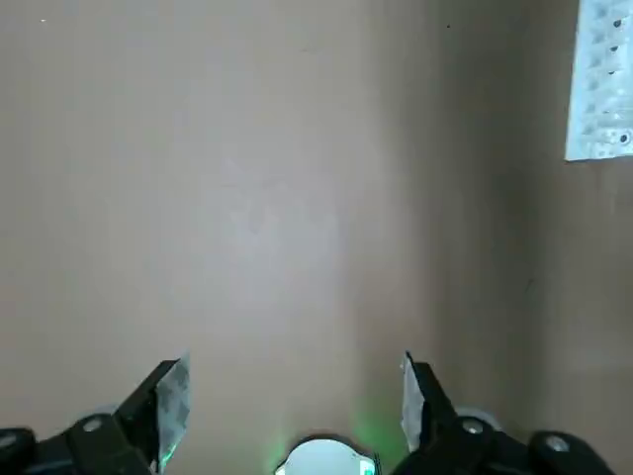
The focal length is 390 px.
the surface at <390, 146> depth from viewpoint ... 54.5 cm
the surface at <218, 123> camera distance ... 54.4 cm
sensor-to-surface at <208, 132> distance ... 54.8 cm
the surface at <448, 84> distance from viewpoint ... 51.8 cm
